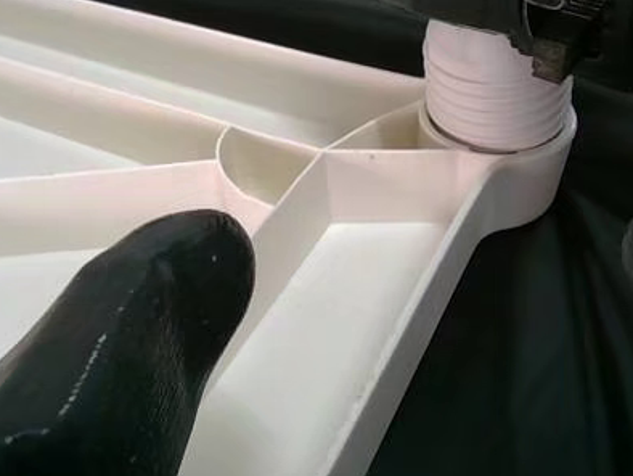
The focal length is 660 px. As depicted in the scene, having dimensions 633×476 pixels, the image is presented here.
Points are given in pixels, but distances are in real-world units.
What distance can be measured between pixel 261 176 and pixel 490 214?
0.075 meters

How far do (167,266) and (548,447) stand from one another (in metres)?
0.115

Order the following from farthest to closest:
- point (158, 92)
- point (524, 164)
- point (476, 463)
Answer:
1. point (158, 92)
2. point (524, 164)
3. point (476, 463)

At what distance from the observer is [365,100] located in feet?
0.791

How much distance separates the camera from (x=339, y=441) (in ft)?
0.463

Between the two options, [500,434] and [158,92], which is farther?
[158,92]

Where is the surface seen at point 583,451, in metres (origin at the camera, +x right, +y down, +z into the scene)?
(0.063, 0.050, 0.155)

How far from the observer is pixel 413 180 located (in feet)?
0.663

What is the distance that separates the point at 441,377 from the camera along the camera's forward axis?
17.2cm

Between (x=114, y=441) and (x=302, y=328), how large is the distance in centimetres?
11.6

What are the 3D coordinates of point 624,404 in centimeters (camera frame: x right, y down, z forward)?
(7.7, 4.2, 16.2)

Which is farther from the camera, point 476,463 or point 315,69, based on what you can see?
point 315,69

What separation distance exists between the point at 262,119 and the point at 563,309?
0.461 feet

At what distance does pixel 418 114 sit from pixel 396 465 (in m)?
0.115

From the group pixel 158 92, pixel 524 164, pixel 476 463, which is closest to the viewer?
pixel 476 463

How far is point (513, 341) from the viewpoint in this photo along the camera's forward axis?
6.98 inches

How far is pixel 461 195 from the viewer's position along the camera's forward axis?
20.2 centimetres

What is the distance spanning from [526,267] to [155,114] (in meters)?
0.136

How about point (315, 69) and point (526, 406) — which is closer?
point (526, 406)

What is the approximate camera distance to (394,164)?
7.89 inches

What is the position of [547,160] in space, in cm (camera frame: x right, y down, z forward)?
(7.2, -2.4, 20.0)

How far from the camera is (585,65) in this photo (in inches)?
6.38

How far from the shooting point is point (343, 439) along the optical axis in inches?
5.55
